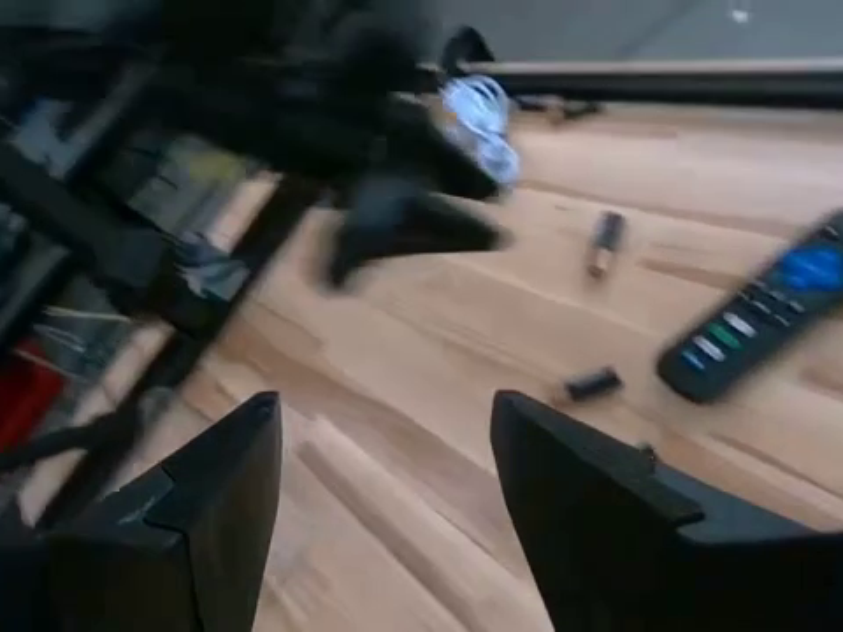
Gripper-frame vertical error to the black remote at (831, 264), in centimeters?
2.6 centimeters down

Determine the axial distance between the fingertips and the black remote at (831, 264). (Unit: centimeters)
20.5 centimeters

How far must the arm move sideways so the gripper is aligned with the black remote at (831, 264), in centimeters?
25.9 centimeters right

